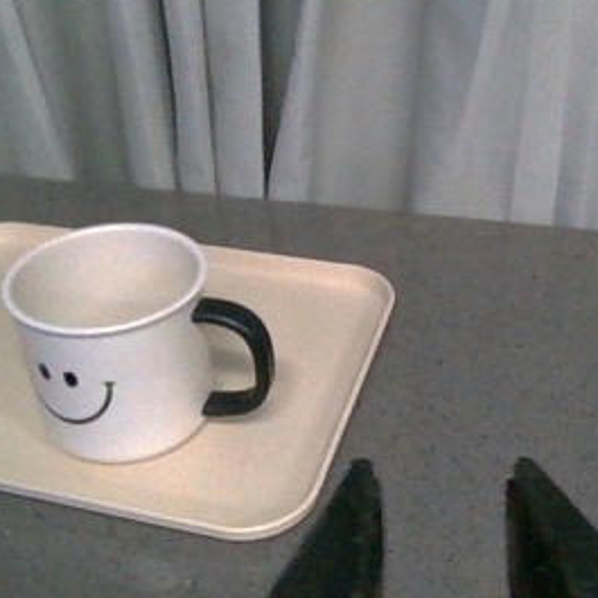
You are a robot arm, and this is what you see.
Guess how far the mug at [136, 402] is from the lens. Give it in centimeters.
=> About 41.7 centimeters
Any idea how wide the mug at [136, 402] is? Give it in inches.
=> About 3.7 inches
